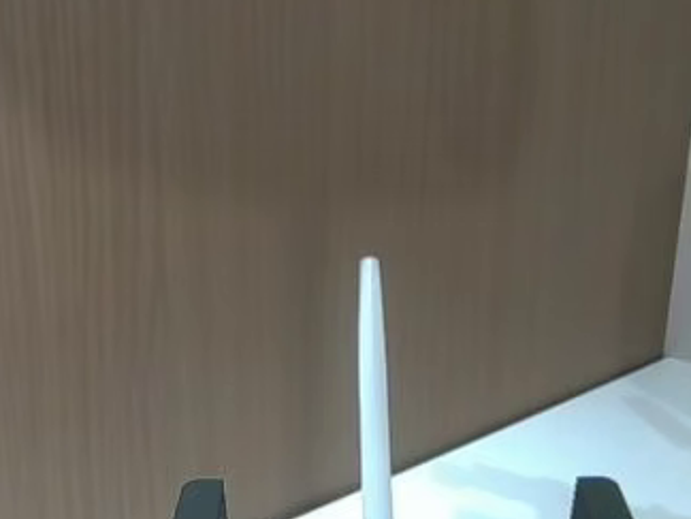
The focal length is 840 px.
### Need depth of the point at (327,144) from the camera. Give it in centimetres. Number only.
45.8

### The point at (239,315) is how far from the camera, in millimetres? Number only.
437

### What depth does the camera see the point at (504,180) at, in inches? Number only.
22.7

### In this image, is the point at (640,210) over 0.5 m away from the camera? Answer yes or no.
Yes

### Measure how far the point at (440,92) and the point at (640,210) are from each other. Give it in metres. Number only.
0.307

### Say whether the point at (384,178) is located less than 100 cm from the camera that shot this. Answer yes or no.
Yes

